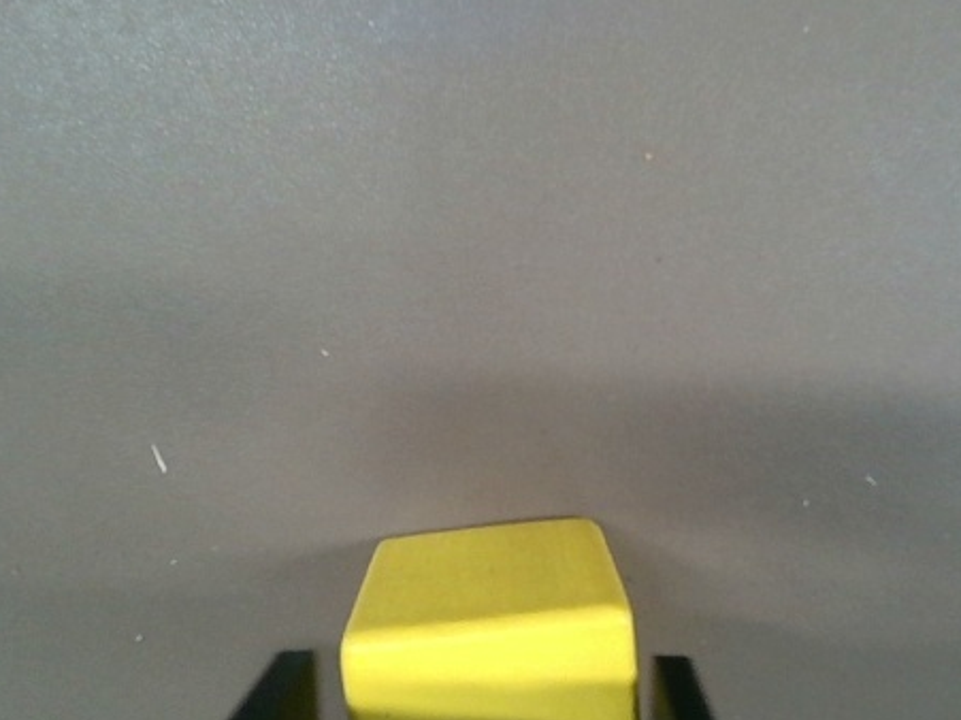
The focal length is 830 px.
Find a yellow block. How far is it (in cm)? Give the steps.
Position in the image: (489, 659)
Edge pixels: (352, 719), (633, 684)
Size in pixels = sqrt((633 - 352)**2 + (719 - 684)**2) = 283 px
Real size ~ 4.7 cm
Distance from the camera = focal length * real size / size in pixels = 830 * 4.7 / 283 = 13.8 cm
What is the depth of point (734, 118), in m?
0.167
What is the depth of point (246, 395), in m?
0.175
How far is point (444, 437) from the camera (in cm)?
17.8
